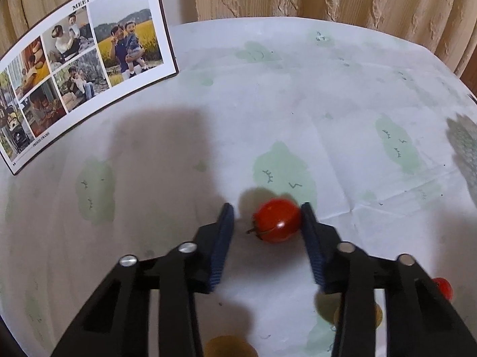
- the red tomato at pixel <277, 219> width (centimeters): 3
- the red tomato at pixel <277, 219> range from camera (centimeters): 11
